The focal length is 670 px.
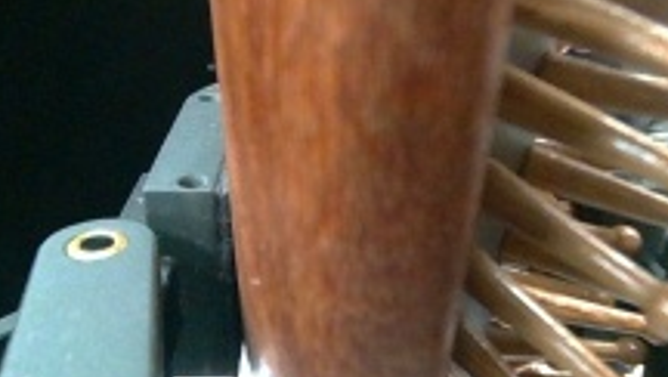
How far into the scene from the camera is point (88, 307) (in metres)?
0.07

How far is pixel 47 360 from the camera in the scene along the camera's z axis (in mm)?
62

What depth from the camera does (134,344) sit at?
6.4 cm

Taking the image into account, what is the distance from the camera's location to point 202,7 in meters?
1.29

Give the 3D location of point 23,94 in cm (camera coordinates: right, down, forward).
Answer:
(-53.0, -16.2, 113.5)

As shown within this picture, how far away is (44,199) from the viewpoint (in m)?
1.21

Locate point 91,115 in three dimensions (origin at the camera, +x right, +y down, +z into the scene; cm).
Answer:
(-44.0, -13.3, 121.1)

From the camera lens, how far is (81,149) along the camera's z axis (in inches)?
47.95

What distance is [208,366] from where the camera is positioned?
9.1cm

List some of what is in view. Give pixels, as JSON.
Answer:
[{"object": "hairbrush", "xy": [372, 115]}]

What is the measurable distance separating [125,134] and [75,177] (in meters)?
0.12

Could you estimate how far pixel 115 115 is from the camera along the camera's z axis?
1.24 m
